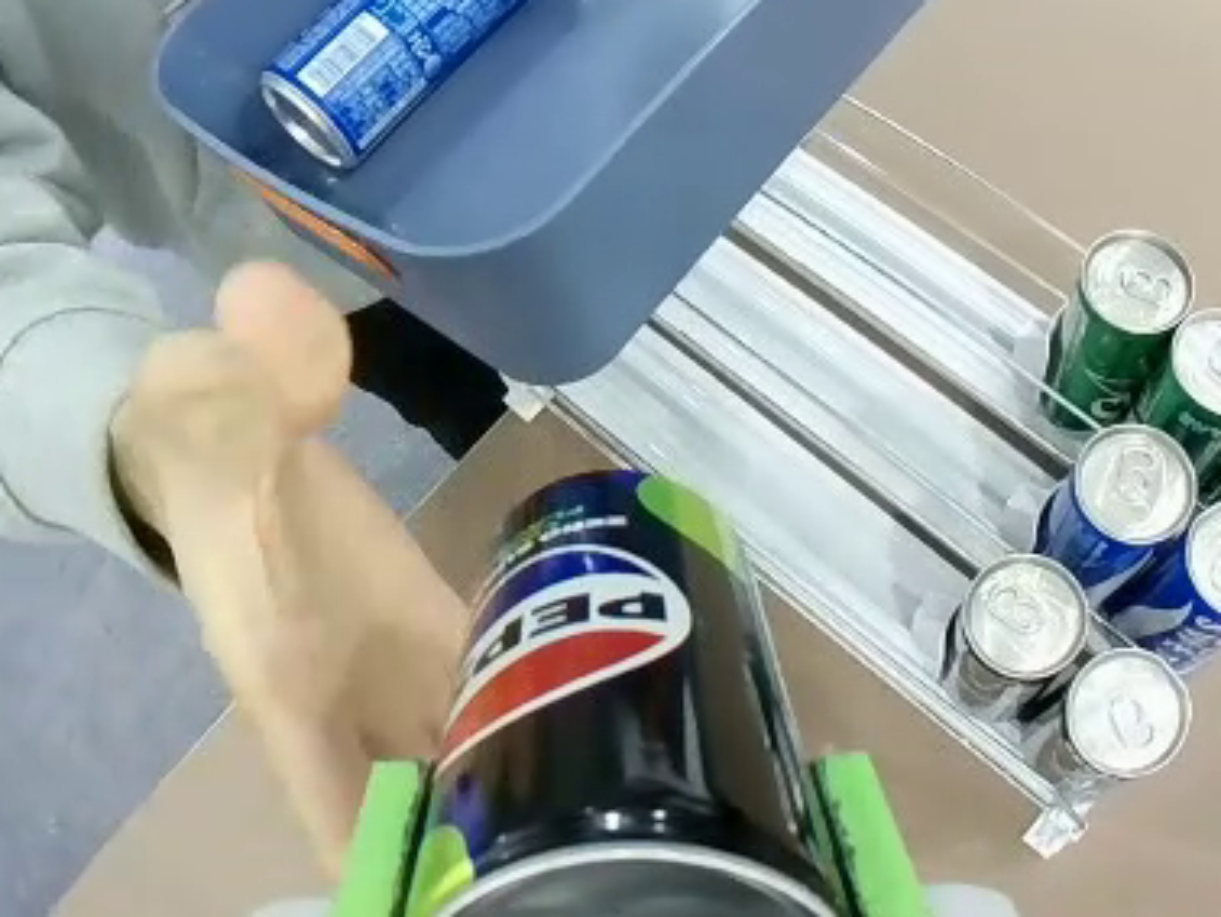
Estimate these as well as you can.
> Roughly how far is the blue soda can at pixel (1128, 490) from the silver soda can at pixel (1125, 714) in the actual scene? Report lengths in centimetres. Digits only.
9.0
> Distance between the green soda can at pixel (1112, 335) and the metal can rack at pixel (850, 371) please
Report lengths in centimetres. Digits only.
17.3
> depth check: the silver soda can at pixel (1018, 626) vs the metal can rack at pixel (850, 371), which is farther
metal can rack
